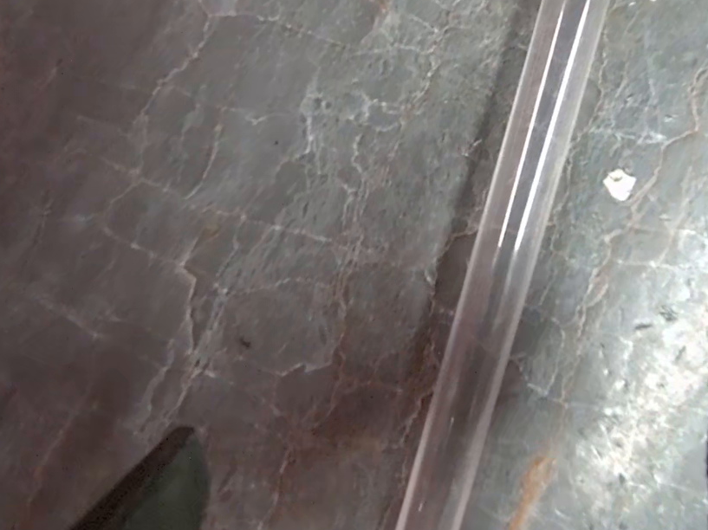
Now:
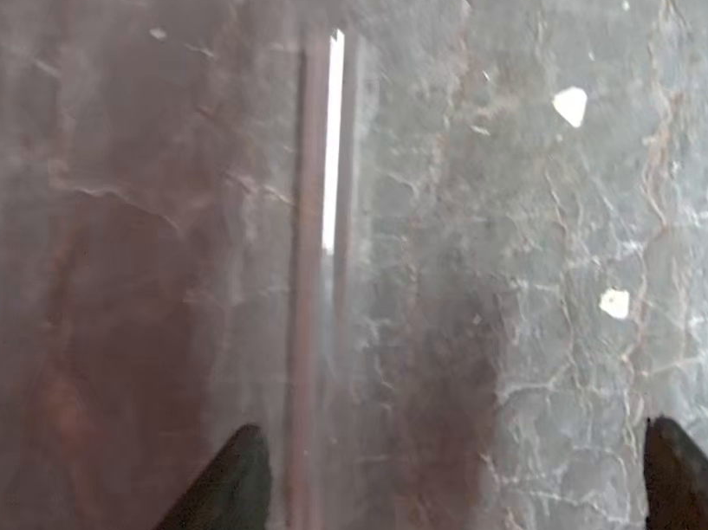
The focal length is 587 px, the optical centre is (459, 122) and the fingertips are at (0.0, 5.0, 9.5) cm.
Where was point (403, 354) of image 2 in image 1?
[387, 144]
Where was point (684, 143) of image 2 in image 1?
out of view
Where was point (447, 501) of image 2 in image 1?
[372, 308]
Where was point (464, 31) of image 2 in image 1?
out of view
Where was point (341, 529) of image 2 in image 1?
[248, 294]
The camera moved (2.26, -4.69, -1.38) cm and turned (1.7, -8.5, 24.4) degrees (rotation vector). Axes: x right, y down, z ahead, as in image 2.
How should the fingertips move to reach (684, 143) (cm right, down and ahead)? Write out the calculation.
Same point in image 1: out of view, so can't triangulate
Depth ≈ 14.8 cm
Right of the camera = (x − centre x) × depth ÷ focal length = (684 − 459) × 14.8 ÷ 587 = 5.7 cm
Down from the camera = (y − centre y) × depth ÷ focal length = (143 − 122) × 14.8 ÷ 587 = 0.5 cm
Offset = (right, down, depth) − fingertips = (5.7, 0.5, 14.8) − (0.0, 5.0, 9.5) = (5.7, -4.5, 5.3) cm
Between the fingers? no
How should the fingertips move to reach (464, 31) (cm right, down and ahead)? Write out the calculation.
Same point in image 1: out of view, so can't triangulate
Depth ≈ 15.9 cm
Right of the camera ≈ 0.1 cm
Down from the camera ≈ -2.3 cm
Offset = (right, down, depth) − fingertips = (0.1, -2.3, 15.9) − (0.0, 5.0, 9.5) = (0.1, -7.3, 6.4) cm
Between the fingers? no
